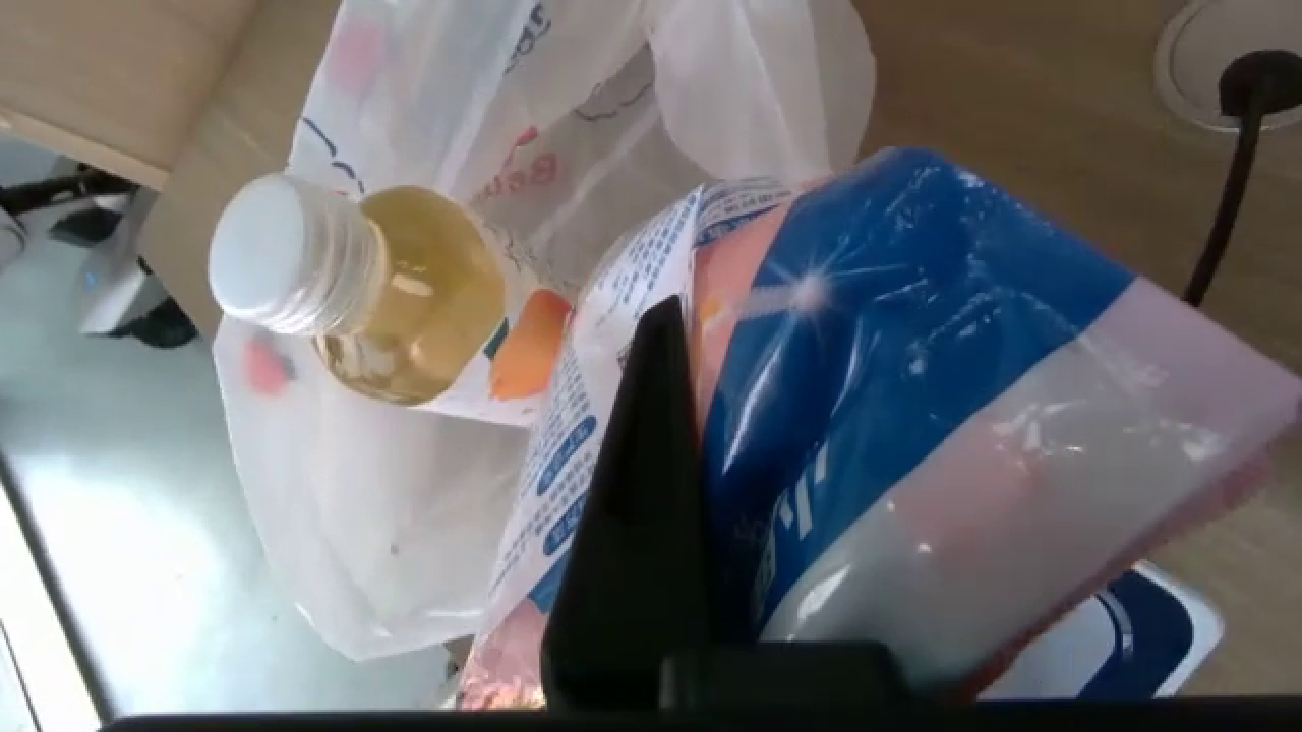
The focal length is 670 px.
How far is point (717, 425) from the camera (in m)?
0.091
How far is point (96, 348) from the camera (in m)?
1.901
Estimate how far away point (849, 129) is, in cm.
26.8
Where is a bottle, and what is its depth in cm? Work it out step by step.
Position in the image: (377, 275)
Edges: (237, 197), (485, 344)
Size in the image = √((485 − 237)² + (344 − 197)²) = 288 px
Actual size ≈ 7.6 cm
Depth = focal length × actual size ÷ size in the image = 670 × 7.6 ÷ 288 = 17.7 cm
